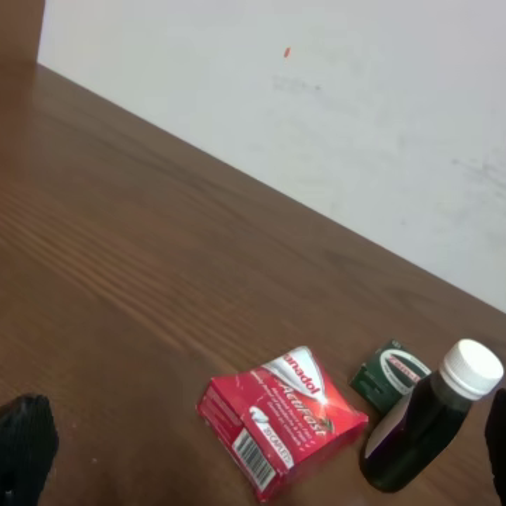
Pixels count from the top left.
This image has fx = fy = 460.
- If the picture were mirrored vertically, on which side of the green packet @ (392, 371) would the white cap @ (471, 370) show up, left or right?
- Right
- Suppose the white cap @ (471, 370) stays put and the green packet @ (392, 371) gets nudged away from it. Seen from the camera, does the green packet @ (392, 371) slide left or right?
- Left
